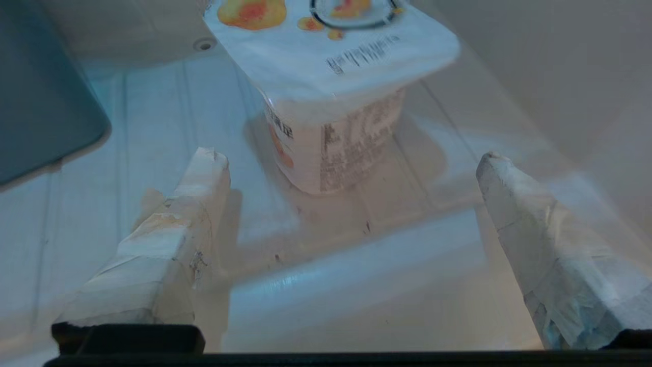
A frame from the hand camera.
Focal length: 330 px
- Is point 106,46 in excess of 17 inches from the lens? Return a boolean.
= false
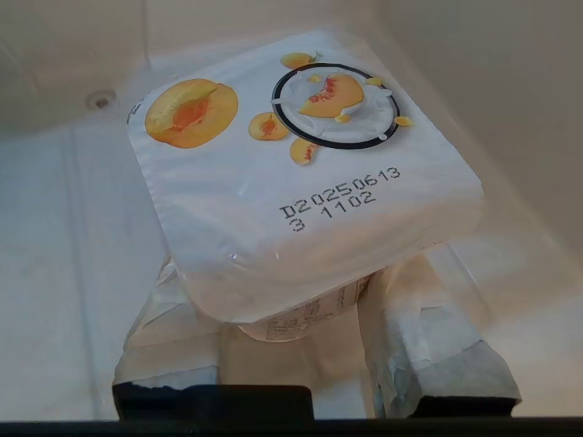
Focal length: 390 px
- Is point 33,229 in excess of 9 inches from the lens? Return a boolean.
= false
